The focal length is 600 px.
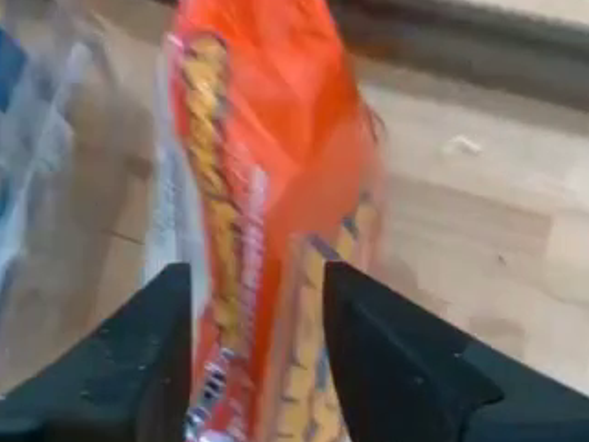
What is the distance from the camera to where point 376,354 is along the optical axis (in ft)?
0.281

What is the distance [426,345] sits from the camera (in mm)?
78

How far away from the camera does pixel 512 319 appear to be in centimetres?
21.0

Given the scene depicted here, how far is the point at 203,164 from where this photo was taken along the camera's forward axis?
0.360 feet

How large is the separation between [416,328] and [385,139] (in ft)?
0.479

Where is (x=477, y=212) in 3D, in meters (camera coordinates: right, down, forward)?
(0.061, -0.003, 0.215)

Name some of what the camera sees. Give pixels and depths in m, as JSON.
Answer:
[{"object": "orange-red noodle packet", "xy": [256, 124], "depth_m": 0.109}]

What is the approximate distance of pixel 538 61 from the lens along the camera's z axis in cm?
20.8

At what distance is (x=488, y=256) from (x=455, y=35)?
76 mm

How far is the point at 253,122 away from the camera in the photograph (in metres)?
0.109

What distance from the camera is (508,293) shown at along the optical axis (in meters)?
0.211

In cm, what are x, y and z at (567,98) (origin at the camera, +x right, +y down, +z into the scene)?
(9.1, -4.2, 21.4)

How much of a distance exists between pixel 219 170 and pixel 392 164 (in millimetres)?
121

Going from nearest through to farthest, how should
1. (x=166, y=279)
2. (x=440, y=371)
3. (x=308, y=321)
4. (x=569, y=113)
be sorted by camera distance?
(x=440, y=371) < (x=166, y=279) < (x=308, y=321) < (x=569, y=113)

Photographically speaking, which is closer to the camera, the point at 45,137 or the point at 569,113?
the point at 45,137

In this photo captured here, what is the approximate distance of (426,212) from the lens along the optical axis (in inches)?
8.53

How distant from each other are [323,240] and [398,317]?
0.037m

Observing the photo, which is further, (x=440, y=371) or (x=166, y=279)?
(x=166, y=279)
